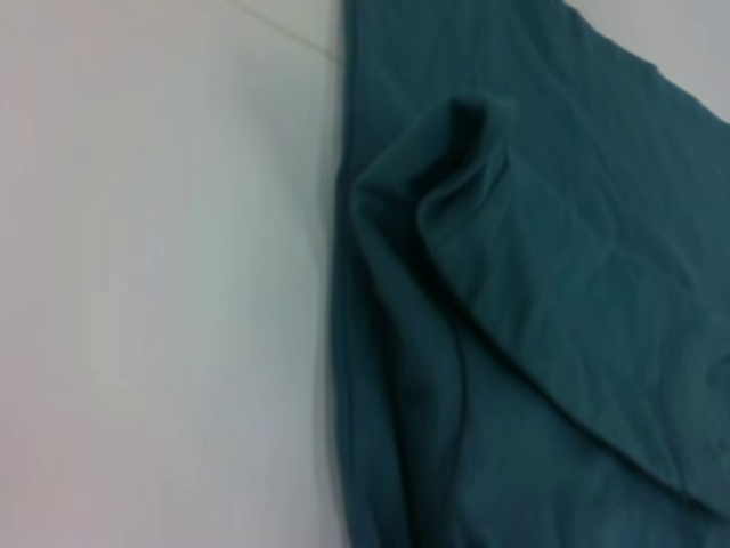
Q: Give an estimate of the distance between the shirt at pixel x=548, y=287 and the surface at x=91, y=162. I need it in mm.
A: roughly 157 mm
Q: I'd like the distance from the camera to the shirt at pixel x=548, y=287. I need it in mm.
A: roughly 250 mm
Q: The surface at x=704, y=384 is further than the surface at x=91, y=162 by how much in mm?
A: roughly 136 mm
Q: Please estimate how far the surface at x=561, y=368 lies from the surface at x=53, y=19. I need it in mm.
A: roughly 212 mm
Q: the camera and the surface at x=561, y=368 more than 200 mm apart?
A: yes
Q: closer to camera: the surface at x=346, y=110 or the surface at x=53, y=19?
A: the surface at x=53, y=19
